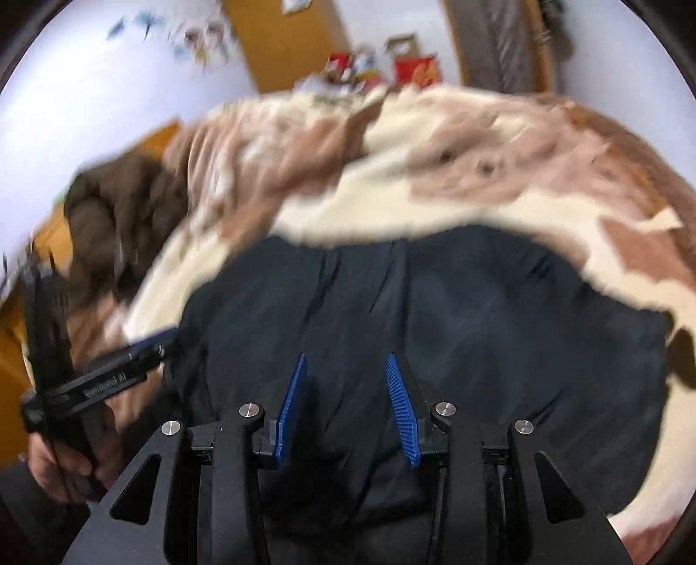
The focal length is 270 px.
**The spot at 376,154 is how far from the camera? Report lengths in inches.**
It's 18.3 inches away.

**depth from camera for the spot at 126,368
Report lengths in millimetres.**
That's 123 millimetres.

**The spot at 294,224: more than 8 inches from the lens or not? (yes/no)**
yes

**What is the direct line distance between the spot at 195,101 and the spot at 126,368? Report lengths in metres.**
About 2.004 metres.

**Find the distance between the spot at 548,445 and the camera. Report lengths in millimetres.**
I'd say 49 millimetres.

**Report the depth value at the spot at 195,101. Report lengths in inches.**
Looks like 50.3 inches.

